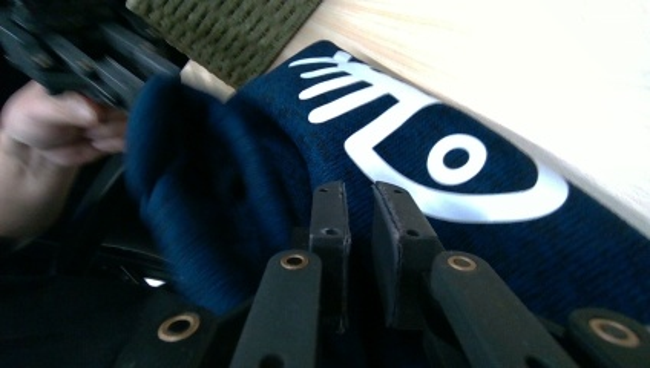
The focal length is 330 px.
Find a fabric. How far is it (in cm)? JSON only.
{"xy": [325, 121], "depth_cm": 18.1}
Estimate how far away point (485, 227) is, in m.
0.111
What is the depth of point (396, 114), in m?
0.173
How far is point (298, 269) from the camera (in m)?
0.066
